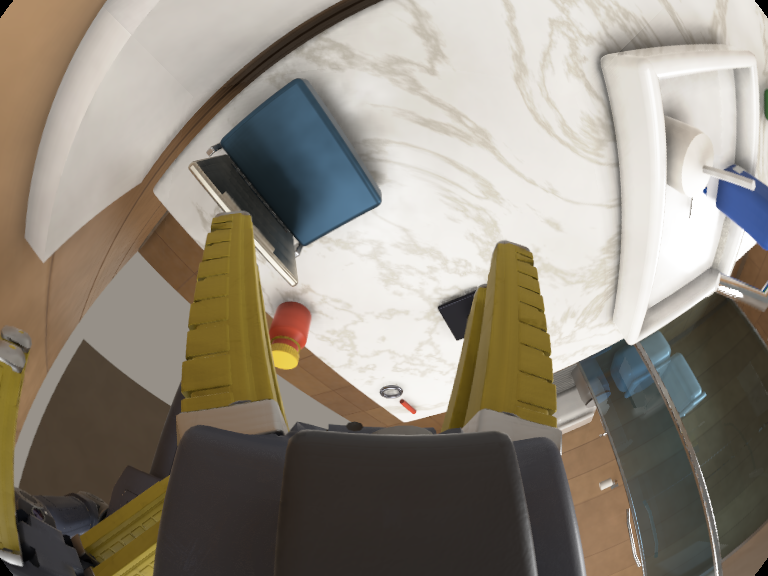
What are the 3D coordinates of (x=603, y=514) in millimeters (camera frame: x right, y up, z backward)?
(2067, -2133, -1457)

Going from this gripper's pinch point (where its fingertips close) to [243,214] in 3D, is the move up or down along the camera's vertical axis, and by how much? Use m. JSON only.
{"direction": "up", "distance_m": 0.019}

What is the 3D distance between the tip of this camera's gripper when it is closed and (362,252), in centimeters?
24.5

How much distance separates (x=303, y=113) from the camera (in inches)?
8.69

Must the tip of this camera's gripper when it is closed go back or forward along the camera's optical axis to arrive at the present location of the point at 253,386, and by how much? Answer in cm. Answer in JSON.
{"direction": "back", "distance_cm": 8.6}

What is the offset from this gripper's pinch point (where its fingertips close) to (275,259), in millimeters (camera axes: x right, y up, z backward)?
(-79, 6, -63)

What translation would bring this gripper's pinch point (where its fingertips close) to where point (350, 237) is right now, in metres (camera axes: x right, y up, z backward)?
(-0.039, 0.051, -0.225)

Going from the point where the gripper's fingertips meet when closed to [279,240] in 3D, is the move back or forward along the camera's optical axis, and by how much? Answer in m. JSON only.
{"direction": "forward", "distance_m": 0.104}

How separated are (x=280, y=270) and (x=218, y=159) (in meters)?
0.12

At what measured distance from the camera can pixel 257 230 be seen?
0.645ft

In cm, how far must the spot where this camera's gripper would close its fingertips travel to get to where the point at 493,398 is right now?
9.7

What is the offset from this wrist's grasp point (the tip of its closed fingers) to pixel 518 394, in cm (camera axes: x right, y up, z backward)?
(4.2, -4.5, 7.9)

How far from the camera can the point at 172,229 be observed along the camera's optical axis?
45.33 inches

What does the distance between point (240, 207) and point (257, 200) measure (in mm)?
73

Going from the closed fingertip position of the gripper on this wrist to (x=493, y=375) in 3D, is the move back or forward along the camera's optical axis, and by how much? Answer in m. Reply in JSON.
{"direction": "back", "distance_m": 0.073}

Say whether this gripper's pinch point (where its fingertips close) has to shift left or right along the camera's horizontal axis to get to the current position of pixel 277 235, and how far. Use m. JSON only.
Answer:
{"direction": "left", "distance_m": 0.096}

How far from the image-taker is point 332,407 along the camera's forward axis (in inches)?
91.50

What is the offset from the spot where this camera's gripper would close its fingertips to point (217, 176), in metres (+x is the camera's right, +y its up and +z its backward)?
(-0.125, 0.071, -0.037)

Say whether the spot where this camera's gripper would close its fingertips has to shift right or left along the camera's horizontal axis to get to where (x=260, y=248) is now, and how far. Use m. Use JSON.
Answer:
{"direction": "left", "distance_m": 0.088}

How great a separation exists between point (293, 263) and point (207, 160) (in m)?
0.12
